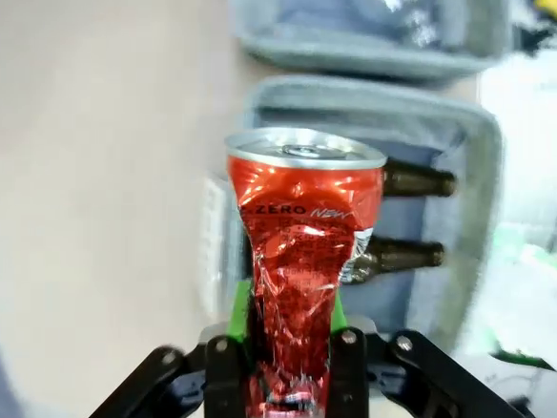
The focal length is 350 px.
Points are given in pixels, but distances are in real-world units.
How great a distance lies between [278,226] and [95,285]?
1.046 ft

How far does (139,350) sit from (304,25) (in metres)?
0.391

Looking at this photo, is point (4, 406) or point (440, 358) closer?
point (440, 358)

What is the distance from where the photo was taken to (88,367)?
0.361 metres

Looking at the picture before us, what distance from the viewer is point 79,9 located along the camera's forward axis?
0.284m

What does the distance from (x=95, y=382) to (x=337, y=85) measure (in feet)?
1.438

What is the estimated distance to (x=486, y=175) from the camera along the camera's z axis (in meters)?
0.273

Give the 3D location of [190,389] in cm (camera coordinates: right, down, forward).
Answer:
(-2.8, 5.8, 9.8)

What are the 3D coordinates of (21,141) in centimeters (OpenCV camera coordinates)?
(-28.7, -7.6, 30.7)

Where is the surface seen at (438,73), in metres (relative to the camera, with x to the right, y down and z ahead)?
(0.128, -0.108, 0.243)

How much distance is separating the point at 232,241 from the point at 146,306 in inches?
6.46

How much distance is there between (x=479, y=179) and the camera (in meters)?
0.288

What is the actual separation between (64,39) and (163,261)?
0.266 metres

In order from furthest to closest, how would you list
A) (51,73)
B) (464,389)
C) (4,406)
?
(4,406) > (51,73) > (464,389)

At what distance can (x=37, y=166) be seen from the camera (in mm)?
313

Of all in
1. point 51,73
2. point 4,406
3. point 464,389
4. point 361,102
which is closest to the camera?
point 464,389

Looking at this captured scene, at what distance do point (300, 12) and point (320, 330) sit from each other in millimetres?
291

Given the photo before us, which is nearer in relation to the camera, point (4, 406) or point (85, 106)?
point (85, 106)

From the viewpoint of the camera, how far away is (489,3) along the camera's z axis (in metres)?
0.224

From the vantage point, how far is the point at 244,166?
108 millimetres

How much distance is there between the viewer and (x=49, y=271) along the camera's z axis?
336 millimetres

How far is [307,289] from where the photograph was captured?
0.109 metres

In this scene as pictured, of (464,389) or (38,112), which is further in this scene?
(38,112)
